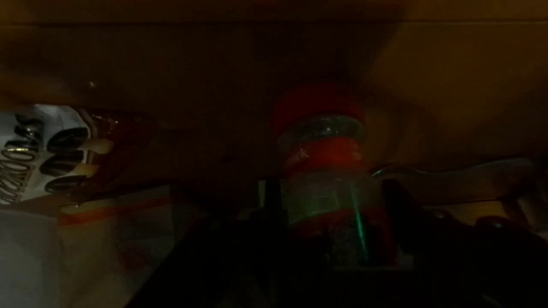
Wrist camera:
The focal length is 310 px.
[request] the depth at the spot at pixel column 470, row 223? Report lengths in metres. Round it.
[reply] 0.42 m
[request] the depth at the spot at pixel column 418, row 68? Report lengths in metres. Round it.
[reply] 0.17 m
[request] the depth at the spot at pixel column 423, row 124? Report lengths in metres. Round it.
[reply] 0.22 m
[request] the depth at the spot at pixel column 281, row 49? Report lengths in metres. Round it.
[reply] 0.15 m
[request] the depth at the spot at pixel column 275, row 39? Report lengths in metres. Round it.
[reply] 0.14 m
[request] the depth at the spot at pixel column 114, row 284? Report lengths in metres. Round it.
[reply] 0.23 m
